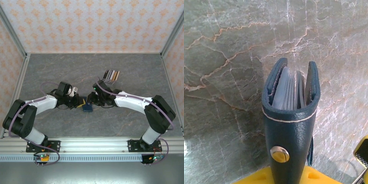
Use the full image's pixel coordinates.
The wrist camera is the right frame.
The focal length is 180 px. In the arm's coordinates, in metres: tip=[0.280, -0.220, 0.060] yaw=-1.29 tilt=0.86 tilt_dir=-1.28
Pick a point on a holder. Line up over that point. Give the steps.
Holder: at (291, 124)
Where the gripper would land: (231, 142)
Gap right in the image ≈ -0.014 m (measured parallel to the ground, though from here the point appears right of the landing spot)
Gap up in the image ≈ 0.045 m
Image right, in the arm's axes = (cos(yaw), sin(yaw)) = (cos(-1.29), sin(-1.29)) = (0.277, -0.961)
Image up, in the arm's axes = (-sin(yaw), cos(yaw)) = (0.961, 0.277)
Move = gap right × image right + gap up × image up = -0.014 × (0.277, -0.961) + 0.045 × (0.961, 0.277) = (0.039, 0.026) m
New position = tip + move = (0.280, -0.220) + (0.039, 0.026) = (0.319, -0.194) m
Length of the move = √(0.039² + 0.026²) = 0.047 m
Lined up before the move (within 0.02 m)? 0.047 ≥ 0.02, so no
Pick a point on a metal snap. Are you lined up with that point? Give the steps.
Metal snap: at (279, 153)
Where the gripper would land: (231, 142)
Gap right in the image ≈ -0.017 m (measured parallel to the ground, though from here the point appears right of the landing spot)
Gap up in the image ≈ 0.033 m (measured parallel to the ground, though from here the point appears below the landing spot)
Image right, in the arm's axes = (cos(yaw), sin(yaw)) = (cos(-1.29), sin(-1.29)) = (0.277, -0.961)
Image up, in the arm's axes = (-sin(yaw), cos(yaw)) = (0.961, 0.277)
Move = gap right × image right + gap up × image up = -0.017 × (0.277, -0.961) + 0.033 × (0.961, 0.277) = (0.027, 0.025) m
New position = tip + move = (0.280, -0.220) + (0.027, 0.025) = (0.307, -0.195) m
Length of the move = √(0.027² + 0.025²) = 0.037 m
Lined up (within 0.02 m)? 0.037 ≥ 0.02, so no
